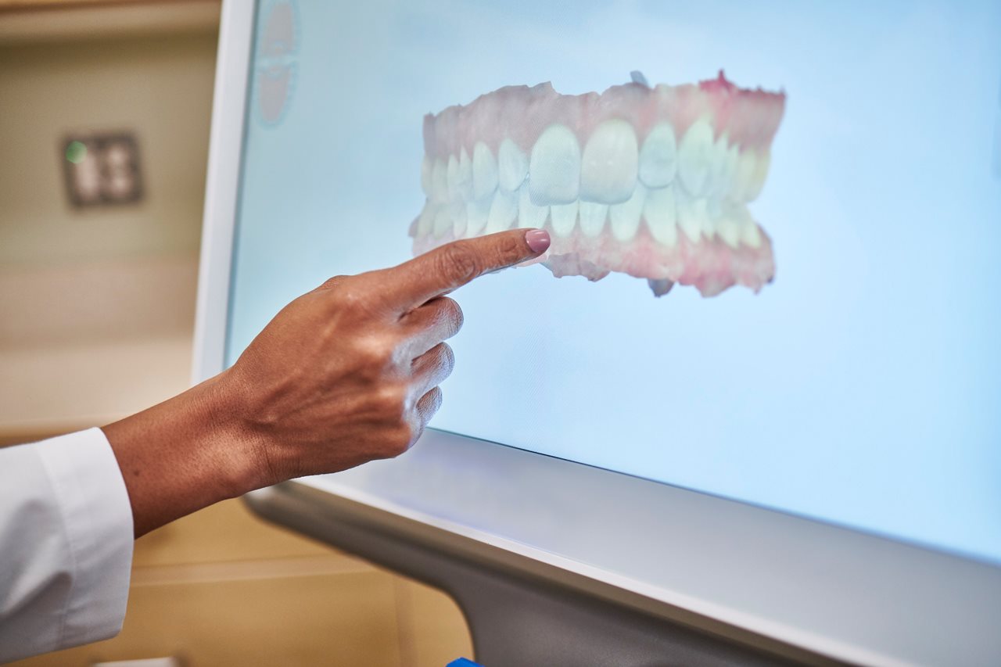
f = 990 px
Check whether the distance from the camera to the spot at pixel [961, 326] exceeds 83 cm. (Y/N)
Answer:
N.
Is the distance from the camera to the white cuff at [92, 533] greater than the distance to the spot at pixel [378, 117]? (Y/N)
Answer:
N.
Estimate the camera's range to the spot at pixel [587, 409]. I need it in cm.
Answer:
Approx. 49.6 cm.
